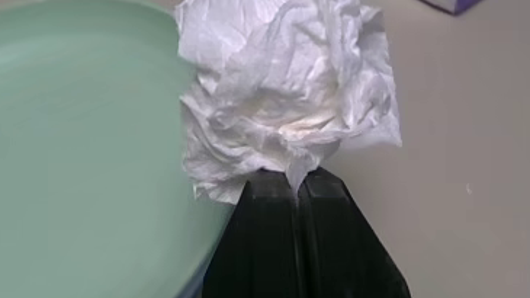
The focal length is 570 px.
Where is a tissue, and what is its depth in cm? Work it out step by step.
Location: (286, 48)
Endpoints: (193, 84), (389, 61)
Apparent size = sqrt((389 - 193)^2 + (84 - 61)^2) = 197 px
True size: about 4.4 cm
Depth = focal length * true size / apparent size = 570 * 4.4 / 197 = 12.7 cm
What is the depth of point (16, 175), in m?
0.23
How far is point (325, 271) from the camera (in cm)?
8.7
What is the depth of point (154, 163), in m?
0.23
